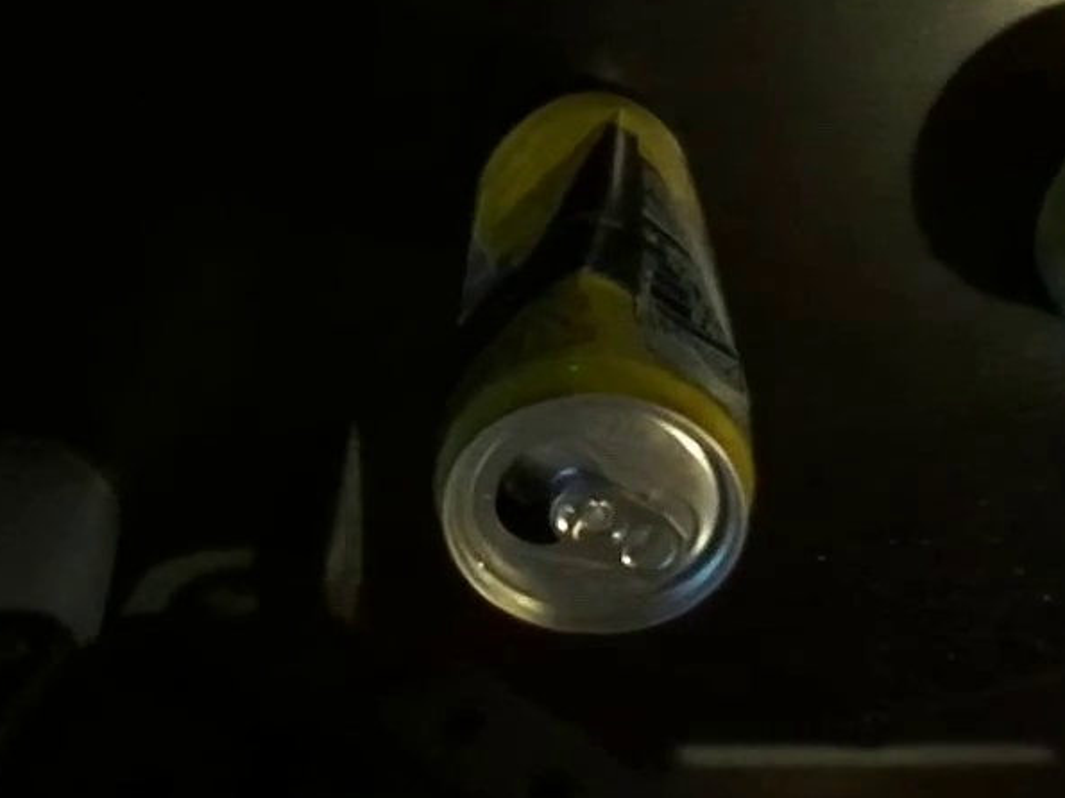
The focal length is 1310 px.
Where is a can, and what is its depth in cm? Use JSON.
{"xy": [598, 451], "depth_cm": 22.8}
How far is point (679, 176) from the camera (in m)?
0.326
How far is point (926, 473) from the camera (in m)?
0.398
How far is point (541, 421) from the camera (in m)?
0.226
